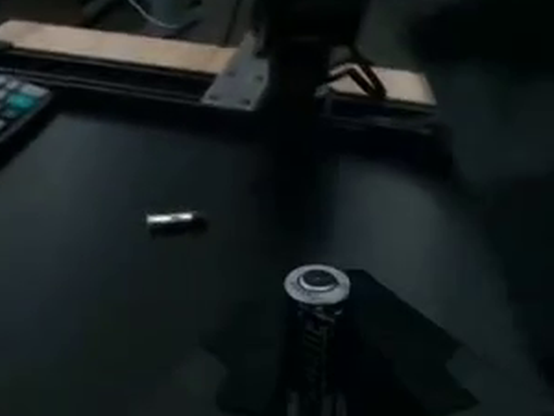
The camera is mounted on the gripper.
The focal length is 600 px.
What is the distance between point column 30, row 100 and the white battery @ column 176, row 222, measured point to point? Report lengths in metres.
Approx. 0.221 m.

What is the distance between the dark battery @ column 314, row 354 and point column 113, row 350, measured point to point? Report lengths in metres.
Approx. 0.283 m.

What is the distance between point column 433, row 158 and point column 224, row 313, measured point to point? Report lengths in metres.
Approx. 0.261 m.

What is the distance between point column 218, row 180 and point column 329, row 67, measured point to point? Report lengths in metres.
Approx. 0.146 m.

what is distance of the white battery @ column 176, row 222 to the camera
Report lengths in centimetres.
Approx. 44.1 cm.

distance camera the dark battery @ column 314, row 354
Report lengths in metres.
Approx. 0.095 m.

